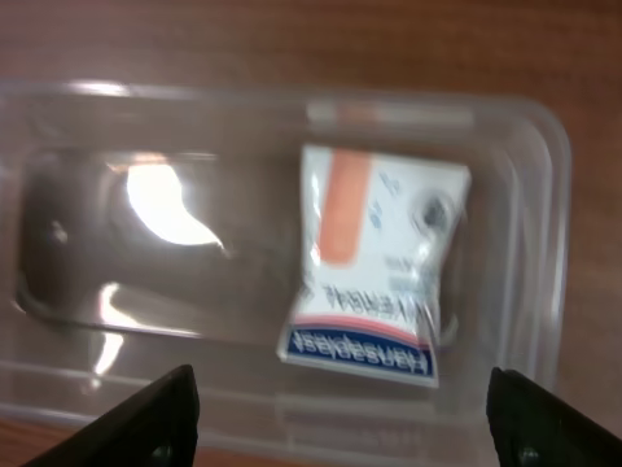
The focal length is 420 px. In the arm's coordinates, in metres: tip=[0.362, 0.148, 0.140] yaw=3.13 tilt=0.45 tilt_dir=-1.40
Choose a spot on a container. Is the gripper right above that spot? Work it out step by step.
Container: at (96, 297)
Spot straight below the gripper: (374, 308)
Error right in the image ≈ -0.180 m
Error up in the image ≈ -0.006 m, ignoring height (the point only appears above the landing spot because of the viewpoint)
Image right, in the arm's axes = (cos(yaw), sin(yaw)) = (cos(3.13), sin(3.13)) = (-1.000, 0.012)
Image up, in the arm's axes = (-sin(yaw), cos(yaw)) = (-0.012, -1.000)
Move = error right × image right + error up × image up = -0.180 × (-1.000, 0.012) + (-0.006) × (-0.012, -1.000) = (0.180, 0.004) m
Target = tip + move = (0.362, 0.148) + (0.180, 0.004) = (0.542, 0.152) m
Length of the move = √(0.180² + 0.004²) = 0.180 m
Lined up (within 0.02 m)? 0.180 ≥ 0.02, so no
